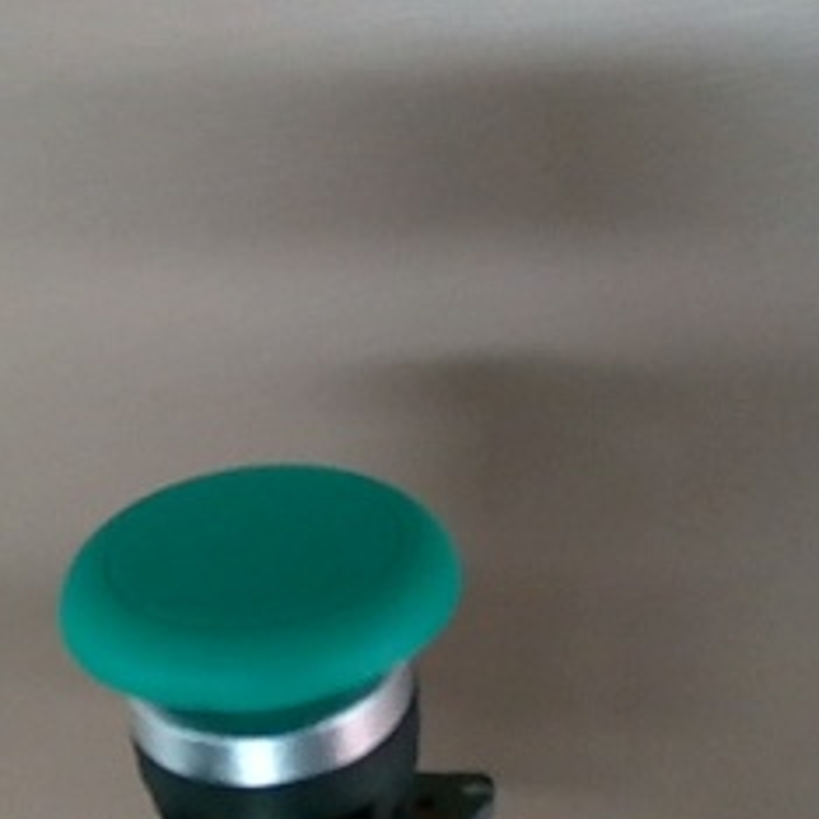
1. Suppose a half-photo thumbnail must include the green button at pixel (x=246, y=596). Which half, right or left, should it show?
left
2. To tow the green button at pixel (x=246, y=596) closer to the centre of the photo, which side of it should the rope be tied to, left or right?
right
